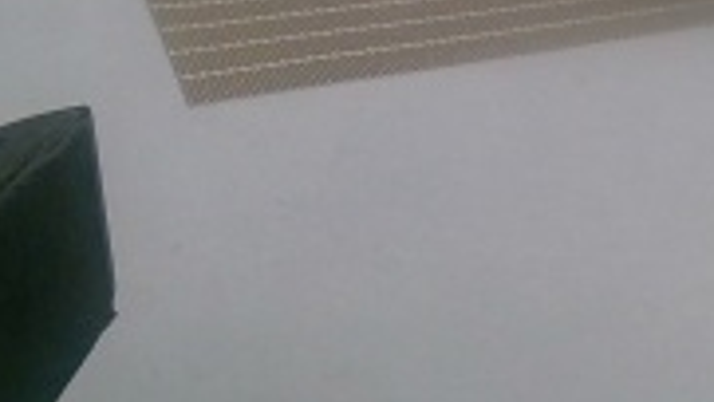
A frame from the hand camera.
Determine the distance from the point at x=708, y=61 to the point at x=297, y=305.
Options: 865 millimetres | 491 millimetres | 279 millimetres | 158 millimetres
158 millimetres
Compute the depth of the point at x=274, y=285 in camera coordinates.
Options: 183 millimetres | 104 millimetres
183 millimetres
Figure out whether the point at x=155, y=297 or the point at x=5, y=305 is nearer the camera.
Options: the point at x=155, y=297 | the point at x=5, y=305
the point at x=5, y=305
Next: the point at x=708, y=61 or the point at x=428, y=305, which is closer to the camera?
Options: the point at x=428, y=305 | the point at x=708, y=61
the point at x=428, y=305
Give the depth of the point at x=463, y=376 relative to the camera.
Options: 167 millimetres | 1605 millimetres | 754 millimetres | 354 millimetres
167 millimetres
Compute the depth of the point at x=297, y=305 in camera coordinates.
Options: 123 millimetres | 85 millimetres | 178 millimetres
178 millimetres
